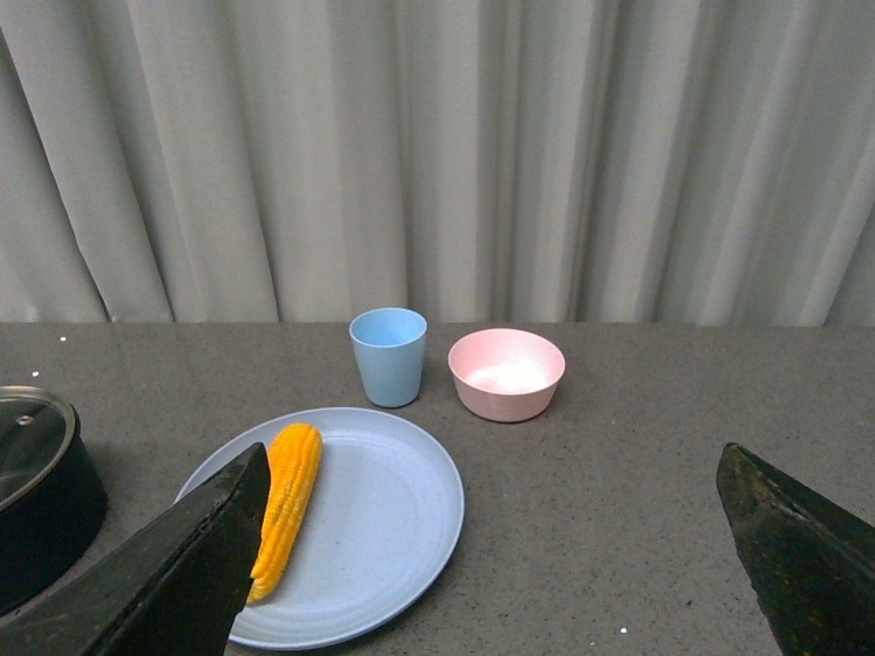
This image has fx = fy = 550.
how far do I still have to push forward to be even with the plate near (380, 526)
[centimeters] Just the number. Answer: 21.7
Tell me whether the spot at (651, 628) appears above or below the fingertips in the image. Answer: below
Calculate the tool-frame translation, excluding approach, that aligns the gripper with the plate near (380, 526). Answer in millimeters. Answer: left by 54, down by 273
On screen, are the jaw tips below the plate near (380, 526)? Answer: no
